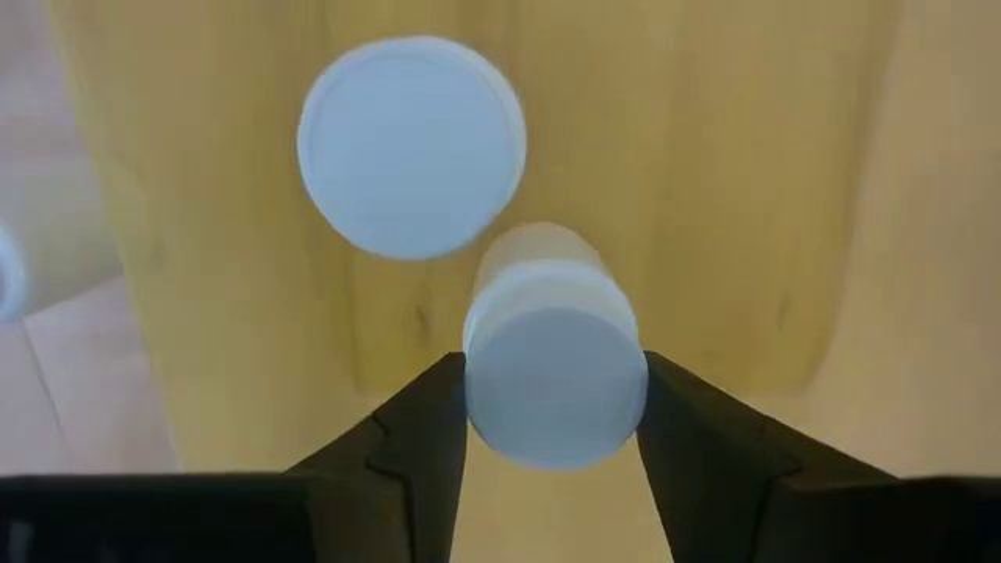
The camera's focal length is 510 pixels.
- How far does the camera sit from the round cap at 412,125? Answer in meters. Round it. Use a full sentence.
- Along the camera's viewing axis, the round cap at 412,125 is 0.08 meters out.
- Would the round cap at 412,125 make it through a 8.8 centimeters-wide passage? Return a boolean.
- True
